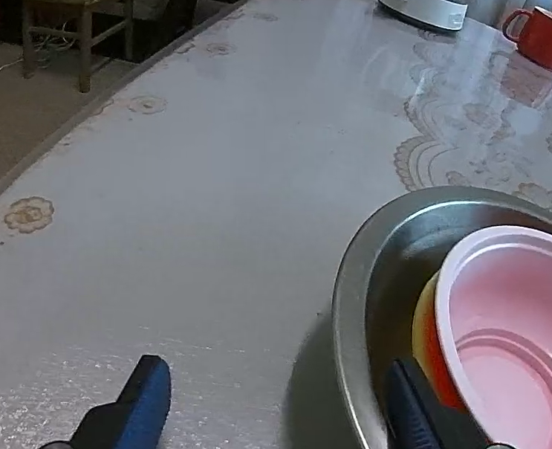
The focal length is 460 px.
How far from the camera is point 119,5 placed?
6.321 ft

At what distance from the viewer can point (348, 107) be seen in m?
0.341

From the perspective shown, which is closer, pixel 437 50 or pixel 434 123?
pixel 434 123

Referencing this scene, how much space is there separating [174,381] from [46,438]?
52mm

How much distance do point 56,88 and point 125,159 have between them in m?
1.858

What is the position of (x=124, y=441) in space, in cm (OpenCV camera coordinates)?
(-3.0, 4.3, 8.0)

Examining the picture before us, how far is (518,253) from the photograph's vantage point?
0.166m

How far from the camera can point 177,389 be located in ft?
0.506

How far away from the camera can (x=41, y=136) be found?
1.525m

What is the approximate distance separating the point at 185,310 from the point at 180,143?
0.392 feet

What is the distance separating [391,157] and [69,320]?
0.223 m

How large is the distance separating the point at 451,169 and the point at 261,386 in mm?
218

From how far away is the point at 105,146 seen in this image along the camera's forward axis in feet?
0.823

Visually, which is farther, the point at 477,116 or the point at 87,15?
the point at 87,15

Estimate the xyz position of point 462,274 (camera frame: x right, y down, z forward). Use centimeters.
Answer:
(6.7, 1.8, 15.4)

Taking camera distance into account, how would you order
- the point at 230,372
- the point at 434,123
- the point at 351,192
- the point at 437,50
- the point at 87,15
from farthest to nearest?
1. the point at 87,15
2. the point at 437,50
3. the point at 434,123
4. the point at 351,192
5. the point at 230,372

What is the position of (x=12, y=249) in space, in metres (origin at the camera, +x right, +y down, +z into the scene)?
(-0.120, 0.010, 0.184)

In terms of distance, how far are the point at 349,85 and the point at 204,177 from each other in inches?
7.27

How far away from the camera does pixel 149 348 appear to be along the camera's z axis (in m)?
0.164

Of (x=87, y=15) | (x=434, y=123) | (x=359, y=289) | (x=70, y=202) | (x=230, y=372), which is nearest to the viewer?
(x=359, y=289)

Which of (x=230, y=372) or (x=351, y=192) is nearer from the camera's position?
(x=230, y=372)

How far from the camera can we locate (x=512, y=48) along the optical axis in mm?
655

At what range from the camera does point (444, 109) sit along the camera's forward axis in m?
0.383
